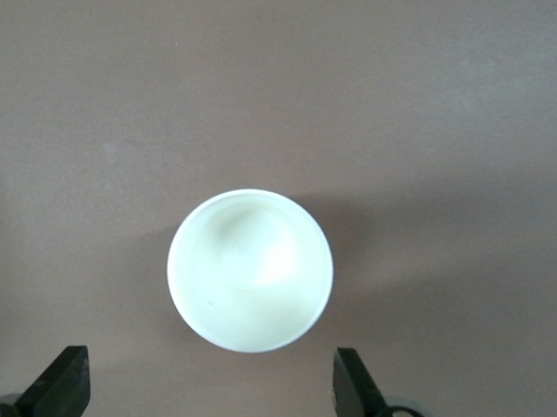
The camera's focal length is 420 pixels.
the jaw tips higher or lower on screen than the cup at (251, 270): lower
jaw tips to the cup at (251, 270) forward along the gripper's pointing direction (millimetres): 111
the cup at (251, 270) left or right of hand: right
